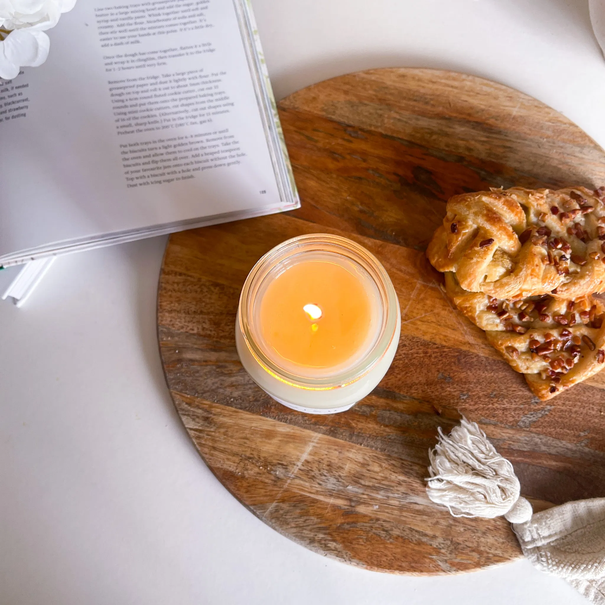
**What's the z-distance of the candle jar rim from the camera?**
14.9 inches

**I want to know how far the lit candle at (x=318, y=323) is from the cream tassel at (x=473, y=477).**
4.6 inches

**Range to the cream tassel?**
15.3 inches

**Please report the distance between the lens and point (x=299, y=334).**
14.4 inches

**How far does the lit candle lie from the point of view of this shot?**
14.5 inches

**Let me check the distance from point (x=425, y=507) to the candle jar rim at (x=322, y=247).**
5.9 inches

